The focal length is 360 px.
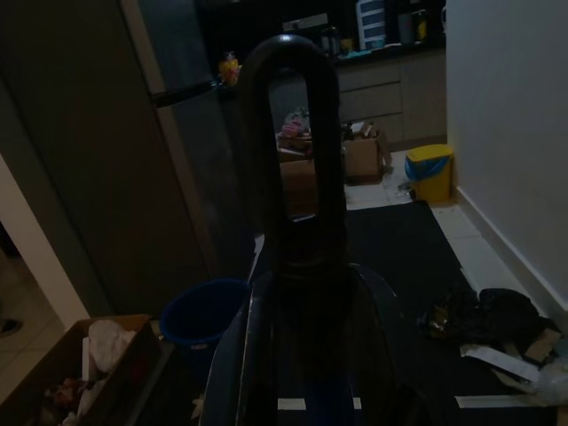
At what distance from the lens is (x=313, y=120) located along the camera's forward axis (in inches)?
3.04

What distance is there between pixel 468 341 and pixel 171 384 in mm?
638

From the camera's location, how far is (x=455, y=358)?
71.1cm

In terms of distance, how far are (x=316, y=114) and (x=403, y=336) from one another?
1.92 inches

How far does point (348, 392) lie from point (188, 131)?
817 millimetres

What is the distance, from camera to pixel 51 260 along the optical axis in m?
0.89

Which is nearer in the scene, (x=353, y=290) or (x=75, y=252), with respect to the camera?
(x=353, y=290)

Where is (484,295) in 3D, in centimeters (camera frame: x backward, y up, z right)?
(-77.0, -19.1, 42.6)

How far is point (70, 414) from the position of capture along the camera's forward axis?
26.94 inches

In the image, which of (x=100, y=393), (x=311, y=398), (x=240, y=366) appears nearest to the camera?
(x=240, y=366)

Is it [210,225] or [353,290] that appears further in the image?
[210,225]

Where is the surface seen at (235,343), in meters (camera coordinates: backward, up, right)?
(-0.073, -0.028, -0.010)

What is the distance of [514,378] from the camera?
64.5cm

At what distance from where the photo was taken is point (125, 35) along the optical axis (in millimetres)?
708

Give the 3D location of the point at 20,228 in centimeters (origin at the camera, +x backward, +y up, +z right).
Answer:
(-86.5, -5.5, -63.3)

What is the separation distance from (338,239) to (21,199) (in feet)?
3.16

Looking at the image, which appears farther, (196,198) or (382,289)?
(196,198)

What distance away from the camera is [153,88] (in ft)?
2.48

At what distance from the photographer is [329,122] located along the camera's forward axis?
0.251ft

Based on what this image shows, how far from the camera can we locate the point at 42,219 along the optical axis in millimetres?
852

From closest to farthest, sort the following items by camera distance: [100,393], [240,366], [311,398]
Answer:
[240,366] → [311,398] → [100,393]

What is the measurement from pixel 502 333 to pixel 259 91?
802mm

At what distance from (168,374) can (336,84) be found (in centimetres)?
91.6
